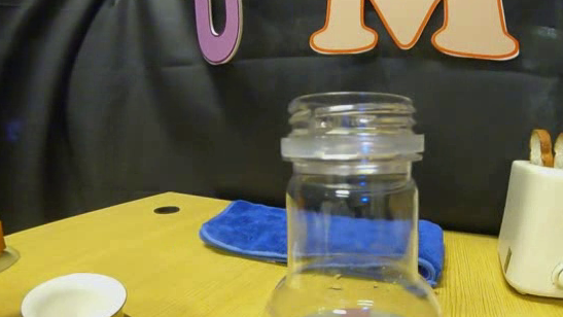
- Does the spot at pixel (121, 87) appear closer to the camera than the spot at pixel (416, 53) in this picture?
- no
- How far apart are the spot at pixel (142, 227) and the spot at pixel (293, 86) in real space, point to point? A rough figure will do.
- around 408 mm
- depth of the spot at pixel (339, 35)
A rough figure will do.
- around 558 mm
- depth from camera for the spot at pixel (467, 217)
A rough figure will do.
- around 479 mm
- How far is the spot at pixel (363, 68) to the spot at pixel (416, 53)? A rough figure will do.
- around 96 mm
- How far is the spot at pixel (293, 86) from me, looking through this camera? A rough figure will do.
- around 621 mm
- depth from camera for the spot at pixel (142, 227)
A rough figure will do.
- around 556 mm
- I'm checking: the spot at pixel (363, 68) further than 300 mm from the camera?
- yes
